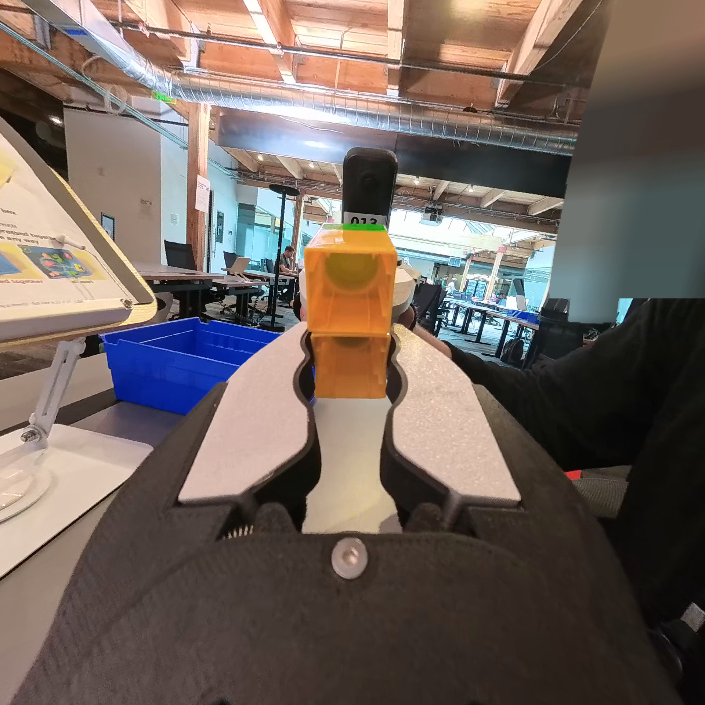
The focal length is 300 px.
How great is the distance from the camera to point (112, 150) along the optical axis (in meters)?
4.998

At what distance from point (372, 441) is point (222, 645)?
17.00 inches

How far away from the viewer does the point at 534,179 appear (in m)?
3.664

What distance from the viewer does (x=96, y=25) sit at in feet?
8.677

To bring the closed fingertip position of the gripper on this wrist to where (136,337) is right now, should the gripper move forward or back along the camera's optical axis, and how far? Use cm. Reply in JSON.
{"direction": "forward", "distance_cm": 33.3}

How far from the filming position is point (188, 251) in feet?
11.490

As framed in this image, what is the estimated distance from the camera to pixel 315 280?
4.13 inches

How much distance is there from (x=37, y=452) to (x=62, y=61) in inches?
225.53

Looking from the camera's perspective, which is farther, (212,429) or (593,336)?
(593,336)

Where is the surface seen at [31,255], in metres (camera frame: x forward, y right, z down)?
(0.265, -0.288, -0.087)

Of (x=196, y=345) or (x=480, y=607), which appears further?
(x=196, y=345)

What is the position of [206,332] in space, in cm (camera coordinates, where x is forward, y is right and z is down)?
(61.2, -30.1, -4.2)

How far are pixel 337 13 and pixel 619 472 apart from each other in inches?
166.72

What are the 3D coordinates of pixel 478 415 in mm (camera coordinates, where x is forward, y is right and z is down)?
(81, 34, 17)

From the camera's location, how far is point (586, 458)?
0.347 m

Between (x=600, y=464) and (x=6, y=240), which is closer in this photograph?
(x=6, y=240)

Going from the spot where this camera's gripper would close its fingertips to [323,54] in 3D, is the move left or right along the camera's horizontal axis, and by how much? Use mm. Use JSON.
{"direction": "left", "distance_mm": 277}

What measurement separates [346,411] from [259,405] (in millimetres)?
468

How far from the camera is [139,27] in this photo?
9.334ft

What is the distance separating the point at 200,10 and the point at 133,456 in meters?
4.747

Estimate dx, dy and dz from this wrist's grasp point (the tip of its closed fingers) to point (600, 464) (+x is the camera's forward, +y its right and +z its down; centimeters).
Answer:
(20.4, 29.1, 14.2)

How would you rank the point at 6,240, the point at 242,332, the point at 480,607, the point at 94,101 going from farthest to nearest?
the point at 94,101 → the point at 242,332 → the point at 6,240 → the point at 480,607

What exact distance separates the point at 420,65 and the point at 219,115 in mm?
2782

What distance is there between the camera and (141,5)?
109.96 inches

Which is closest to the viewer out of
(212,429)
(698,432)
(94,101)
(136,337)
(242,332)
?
(212,429)

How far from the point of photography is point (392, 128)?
3.338 m

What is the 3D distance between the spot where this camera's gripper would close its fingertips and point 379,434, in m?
0.369
